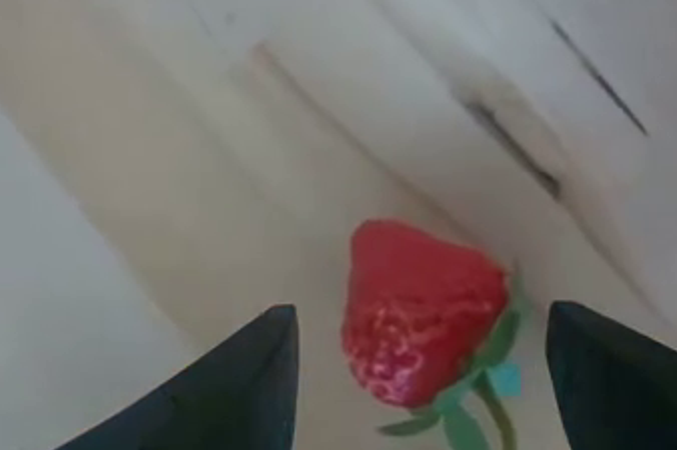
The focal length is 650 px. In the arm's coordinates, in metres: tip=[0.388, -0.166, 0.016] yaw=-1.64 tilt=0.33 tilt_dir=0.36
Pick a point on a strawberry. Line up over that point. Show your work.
Strawberry: pixel (419, 311)
Spot straight below the gripper: (428, 320)
Gap right in the image ≈ -0.001 m
Gap up in the image ≈ 0.002 m
Image right, in the arm's axes = (cos(yaw), sin(yaw)) = (cos(-1.64), sin(-1.64)) = (-0.069, -0.998)
Image up, in the arm's axes = (-sin(yaw), cos(yaw)) = (0.998, -0.069)
Move = gap right × image right + gap up × image up = -0.001 × (-0.069, -0.998) + 0.002 × (0.998, -0.069) = (0.002, 0.001) m
Goal = tip + move = (0.388, -0.166) + (0.002, 0.001) = (0.390, -0.165) m
Length of the move = √(0.002² + 0.001²) = 0.002 m
Lined up before moving (within 0.02 m)? 0.002 < 0.02, so yes
